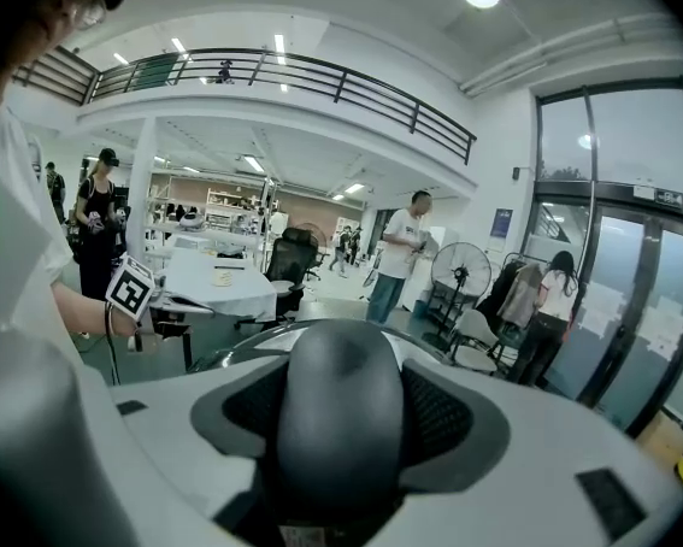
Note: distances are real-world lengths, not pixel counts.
(1) How far would I have to move to get from point column 319, row 104 to point column 494, row 166 in a straight line?
Solution: 2.87 m.
(2) How far does the camera sit from point column 494, row 166?
Solution: 2.19 m.
(3) In this picture, how far from the camera is point column 319, row 104?
Solution: 1.81 m.
(4) How far off is point column 357, row 312 from whoever took this picture?
Solution: 2.85 m.
(5) From the viewpoint of this shot, is point column 231, row 295 under 2 m away? Return a boolean.
Solution: True
